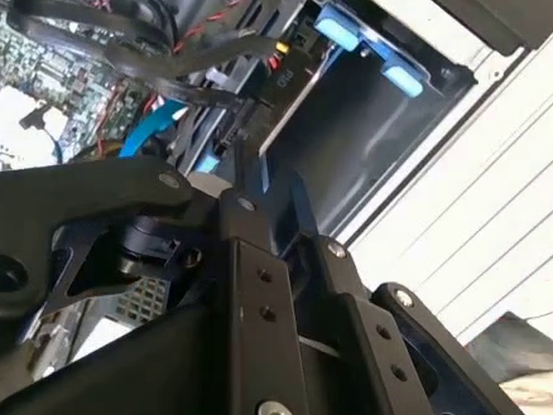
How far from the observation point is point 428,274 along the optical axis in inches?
17.68

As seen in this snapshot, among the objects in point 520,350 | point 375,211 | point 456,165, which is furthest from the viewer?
point 520,350

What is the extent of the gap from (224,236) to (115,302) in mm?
162

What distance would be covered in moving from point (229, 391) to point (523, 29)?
0.160 meters

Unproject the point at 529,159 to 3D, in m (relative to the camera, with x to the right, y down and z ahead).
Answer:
(0.192, -0.037, 0.391)

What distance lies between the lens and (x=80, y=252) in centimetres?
9.2

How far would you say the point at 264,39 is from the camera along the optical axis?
182 mm

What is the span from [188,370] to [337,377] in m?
0.028

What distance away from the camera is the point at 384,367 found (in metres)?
0.086

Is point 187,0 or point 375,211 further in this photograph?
point 187,0

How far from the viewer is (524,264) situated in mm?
450

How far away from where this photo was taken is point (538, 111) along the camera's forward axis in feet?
1.213

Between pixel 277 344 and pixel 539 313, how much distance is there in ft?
2.080

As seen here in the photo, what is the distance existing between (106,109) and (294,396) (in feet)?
0.971

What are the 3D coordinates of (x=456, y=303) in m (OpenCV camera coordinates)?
(0.165, 0.088, 0.471)

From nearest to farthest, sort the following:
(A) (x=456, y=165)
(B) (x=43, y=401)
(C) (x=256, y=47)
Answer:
(B) (x=43, y=401)
(C) (x=256, y=47)
(A) (x=456, y=165)

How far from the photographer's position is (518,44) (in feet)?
0.573

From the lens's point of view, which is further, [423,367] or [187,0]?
[187,0]

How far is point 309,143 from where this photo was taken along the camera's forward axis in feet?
0.967

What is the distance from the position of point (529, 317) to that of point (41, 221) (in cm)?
66.0

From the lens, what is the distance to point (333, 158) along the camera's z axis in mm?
262

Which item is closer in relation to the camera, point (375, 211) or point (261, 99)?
point (261, 99)

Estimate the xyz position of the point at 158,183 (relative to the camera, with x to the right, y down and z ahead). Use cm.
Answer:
(-2.5, -0.5, 10.7)
